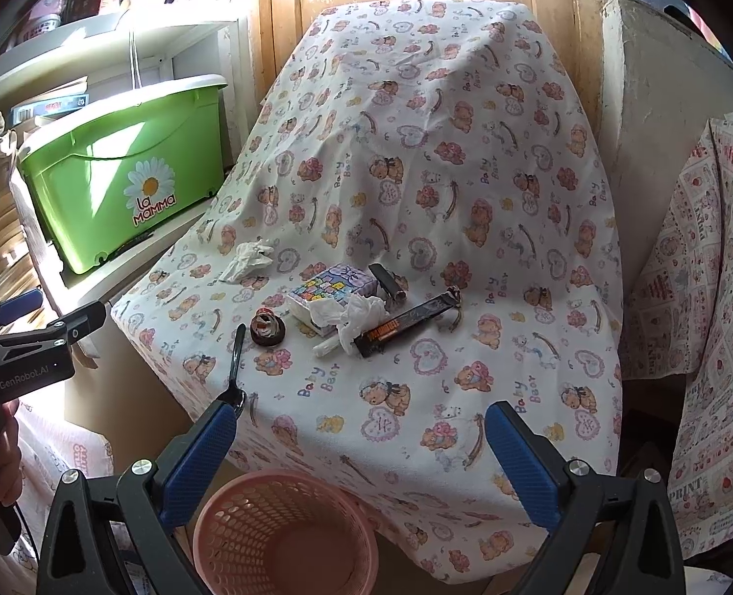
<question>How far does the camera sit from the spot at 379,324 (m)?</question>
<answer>Roughly 0.260 meters.</answer>
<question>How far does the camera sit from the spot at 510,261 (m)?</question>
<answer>Roughly 0.290 meters.</answer>
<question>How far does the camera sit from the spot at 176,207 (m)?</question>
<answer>Roughly 0.500 meters.</answer>
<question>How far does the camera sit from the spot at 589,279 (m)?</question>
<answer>Roughly 0.283 meters.</answer>
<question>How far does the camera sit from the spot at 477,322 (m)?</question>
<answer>Roughly 0.274 meters.</answer>
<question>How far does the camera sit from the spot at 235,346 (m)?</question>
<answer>Roughly 0.253 meters.</answer>
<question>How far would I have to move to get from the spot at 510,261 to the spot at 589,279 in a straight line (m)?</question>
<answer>0.112 meters or so.</answer>
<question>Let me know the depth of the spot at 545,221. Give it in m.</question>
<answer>Its depth is about 0.298 meters.</answer>
